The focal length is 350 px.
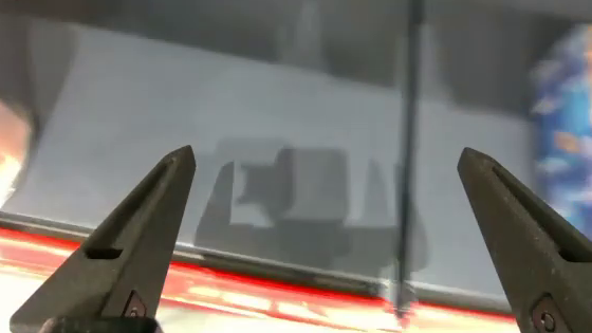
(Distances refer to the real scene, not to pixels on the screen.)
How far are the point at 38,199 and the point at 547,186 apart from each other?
11.96 inches

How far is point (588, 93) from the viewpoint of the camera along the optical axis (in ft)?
0.63

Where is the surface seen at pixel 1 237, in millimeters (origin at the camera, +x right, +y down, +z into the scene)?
(-163, 39, 194)

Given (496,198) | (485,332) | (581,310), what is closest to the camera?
(581,310)

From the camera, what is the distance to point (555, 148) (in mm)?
211

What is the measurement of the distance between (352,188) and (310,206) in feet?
0.09

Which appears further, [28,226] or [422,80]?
[422,80]

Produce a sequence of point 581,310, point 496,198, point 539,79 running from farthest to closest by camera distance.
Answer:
point 539,79
point 496,198
point 581,310

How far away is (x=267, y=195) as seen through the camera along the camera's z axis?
210 millimetres

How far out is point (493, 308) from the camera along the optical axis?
19.5 cm

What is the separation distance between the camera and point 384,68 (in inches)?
9.76

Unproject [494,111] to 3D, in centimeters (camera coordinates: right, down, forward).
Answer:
(13.8, -3.8, 24.0)

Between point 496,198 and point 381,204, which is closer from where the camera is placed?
point 496,198

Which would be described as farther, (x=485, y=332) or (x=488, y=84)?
(x=488, y=84)

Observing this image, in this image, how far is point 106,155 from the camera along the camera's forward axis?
0.21m

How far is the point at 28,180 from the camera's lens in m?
0.21

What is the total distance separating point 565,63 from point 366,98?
0.12m

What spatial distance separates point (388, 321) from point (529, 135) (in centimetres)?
15.7

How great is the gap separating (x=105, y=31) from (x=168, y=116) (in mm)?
85

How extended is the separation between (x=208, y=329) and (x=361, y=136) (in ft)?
0.48

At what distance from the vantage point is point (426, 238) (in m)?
0.21

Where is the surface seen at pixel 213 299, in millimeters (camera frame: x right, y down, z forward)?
(-46, 74, 194)

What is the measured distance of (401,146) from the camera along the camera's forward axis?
0.23 meters
